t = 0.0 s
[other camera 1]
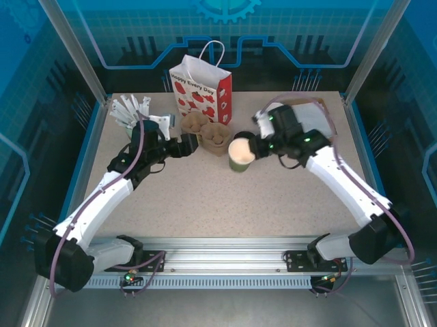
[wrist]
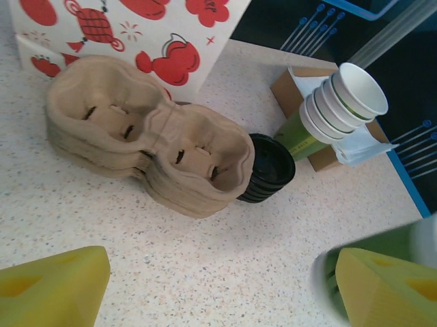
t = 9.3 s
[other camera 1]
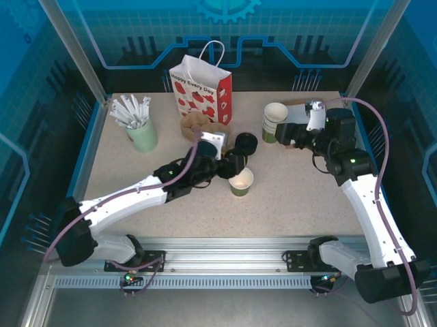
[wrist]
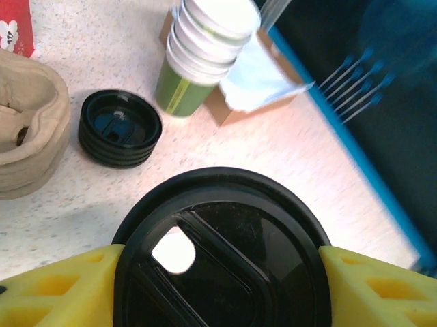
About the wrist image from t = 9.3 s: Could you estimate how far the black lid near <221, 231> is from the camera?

The black lid near <221, 231> sits 9.0cm from the camera.

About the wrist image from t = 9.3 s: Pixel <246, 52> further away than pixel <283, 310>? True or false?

True

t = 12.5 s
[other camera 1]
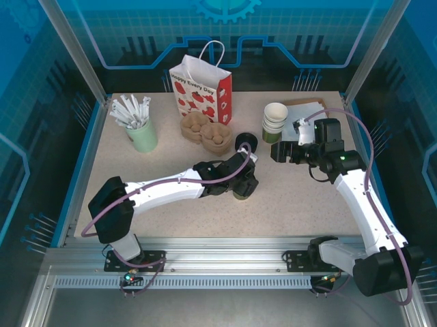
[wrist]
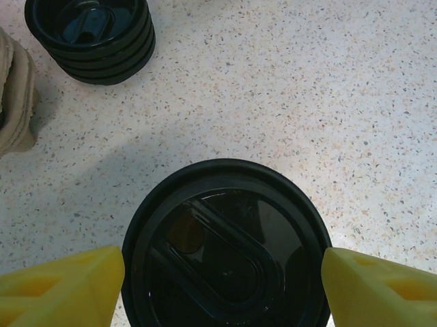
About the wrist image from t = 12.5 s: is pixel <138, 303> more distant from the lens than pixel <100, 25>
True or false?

False

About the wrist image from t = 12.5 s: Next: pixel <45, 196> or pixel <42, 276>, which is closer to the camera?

When pixel <45, 196> and pixel <42, 276> are compared by distance to the camera, the closer is pixel <42, 276>.

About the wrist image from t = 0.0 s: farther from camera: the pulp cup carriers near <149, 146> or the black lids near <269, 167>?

Checking the pulp cup carriers near <149, 146> against the black lids near <269, 167>, the farther from the camera turns out to be the black lids.

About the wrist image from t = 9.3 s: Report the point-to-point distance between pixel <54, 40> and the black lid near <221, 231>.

Measured point to point, pixel <54, 40> and the black lid near <221, 231> are 42.3cm apart.

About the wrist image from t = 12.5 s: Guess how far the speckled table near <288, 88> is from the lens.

The camera sees the speckled table near <288, 88> at a depth of 24.5cm.

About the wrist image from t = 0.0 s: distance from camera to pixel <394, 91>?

The camera is separated from pixel <394, 91> by 72.1cm.

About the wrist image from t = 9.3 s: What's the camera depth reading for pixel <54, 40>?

Seen from the camera, pixel <54, 40> lies at a depth of 37.8cm.

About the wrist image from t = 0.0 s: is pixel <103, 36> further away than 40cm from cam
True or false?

False

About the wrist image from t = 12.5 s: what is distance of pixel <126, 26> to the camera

From the look of it, pixel <126, 26> is 19.6cm from the camera.

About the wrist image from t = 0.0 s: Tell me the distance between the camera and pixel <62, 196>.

Looking through the camera, pixel <62, 196> is about 29.5cm away.

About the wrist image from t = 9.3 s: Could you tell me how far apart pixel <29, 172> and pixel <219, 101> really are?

The segment joining pixel <29, 172> and pixel <219, 101> has a length of 28.0cm.

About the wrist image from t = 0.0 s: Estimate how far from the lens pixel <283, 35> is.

The camera is separated from pixel <283, 35> by 63.1cm.

